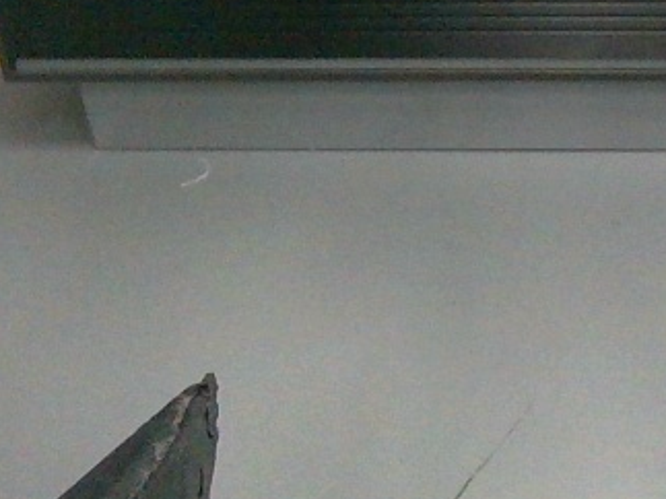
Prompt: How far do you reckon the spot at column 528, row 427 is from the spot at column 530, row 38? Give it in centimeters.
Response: about 66.0 cm

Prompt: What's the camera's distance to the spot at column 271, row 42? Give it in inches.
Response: about 52.9 in

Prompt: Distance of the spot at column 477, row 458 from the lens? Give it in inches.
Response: about 33.4 in

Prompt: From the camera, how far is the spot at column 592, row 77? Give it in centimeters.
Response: about 127.6 cm

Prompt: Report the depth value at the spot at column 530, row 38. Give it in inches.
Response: about 49.6 in

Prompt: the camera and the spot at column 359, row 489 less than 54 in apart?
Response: yes

